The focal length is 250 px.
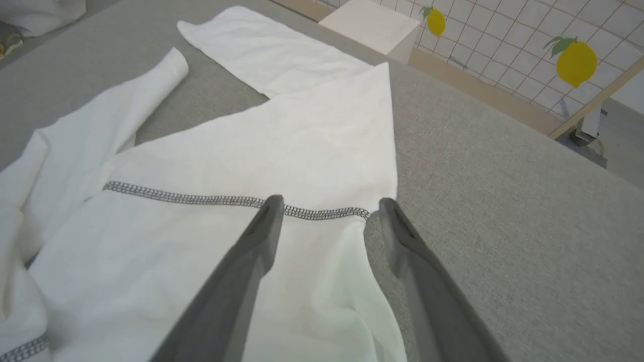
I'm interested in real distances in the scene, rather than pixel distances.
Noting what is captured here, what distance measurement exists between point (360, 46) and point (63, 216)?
330mm

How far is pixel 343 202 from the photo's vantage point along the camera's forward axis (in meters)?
0.184

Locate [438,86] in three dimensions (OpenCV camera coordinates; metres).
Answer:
(0.127, -0.100, 0.268)

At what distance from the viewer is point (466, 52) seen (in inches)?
25.97

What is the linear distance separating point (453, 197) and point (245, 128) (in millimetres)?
180

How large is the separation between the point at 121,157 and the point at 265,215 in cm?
18.6

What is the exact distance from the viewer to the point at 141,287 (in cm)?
15.9

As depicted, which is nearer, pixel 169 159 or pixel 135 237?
pixel 135 237

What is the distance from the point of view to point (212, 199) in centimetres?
18.6

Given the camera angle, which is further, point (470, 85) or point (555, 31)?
point (470, 85)

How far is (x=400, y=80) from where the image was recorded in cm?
26.1

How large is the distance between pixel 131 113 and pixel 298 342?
22.1 centimetres

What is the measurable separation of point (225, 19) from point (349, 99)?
0.206 metres

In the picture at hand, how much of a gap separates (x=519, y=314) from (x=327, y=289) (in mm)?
122

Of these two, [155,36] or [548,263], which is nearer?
[548,263]

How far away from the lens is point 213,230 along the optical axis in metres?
0.175

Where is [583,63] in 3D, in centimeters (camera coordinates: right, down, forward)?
(57.0, -25.2, 50.8)

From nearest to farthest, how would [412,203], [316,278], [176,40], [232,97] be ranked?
1. [316,278]
2. [412,203]
3. [232,97]
4. [176,40]

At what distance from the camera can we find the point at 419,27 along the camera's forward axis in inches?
27.22

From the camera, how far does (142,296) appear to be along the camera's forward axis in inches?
6.14

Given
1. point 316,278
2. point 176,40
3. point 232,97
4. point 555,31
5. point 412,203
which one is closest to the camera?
point 316,278

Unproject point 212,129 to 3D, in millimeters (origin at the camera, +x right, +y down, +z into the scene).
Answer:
(-96, -44, 217)

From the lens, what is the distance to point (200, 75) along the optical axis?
253mm
